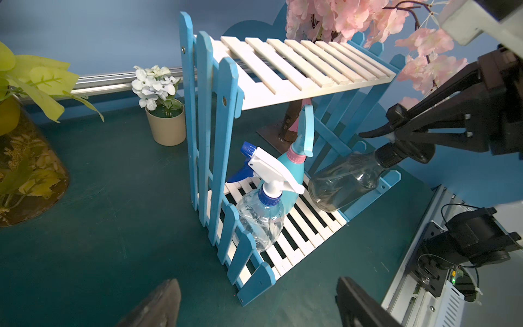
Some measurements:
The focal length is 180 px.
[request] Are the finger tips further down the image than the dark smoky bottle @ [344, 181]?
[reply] yes
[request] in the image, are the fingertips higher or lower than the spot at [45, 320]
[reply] higher
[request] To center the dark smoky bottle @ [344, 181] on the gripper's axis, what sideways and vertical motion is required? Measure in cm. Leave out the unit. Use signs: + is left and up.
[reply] -14.9, -7.4
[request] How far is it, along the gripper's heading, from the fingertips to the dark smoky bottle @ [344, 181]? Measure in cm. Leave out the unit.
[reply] 21.4
